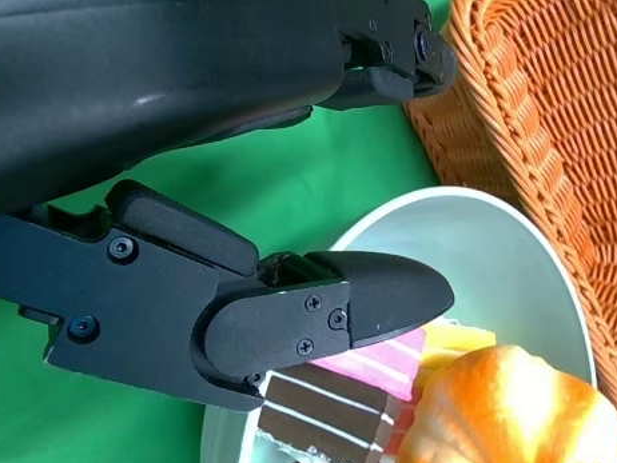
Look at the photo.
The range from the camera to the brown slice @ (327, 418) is 18.5cm.
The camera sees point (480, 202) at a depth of 21.7cm.
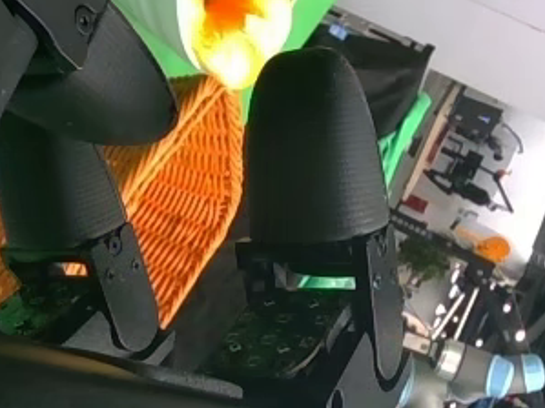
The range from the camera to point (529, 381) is 124.2cm.
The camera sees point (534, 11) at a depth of 256.4cm.
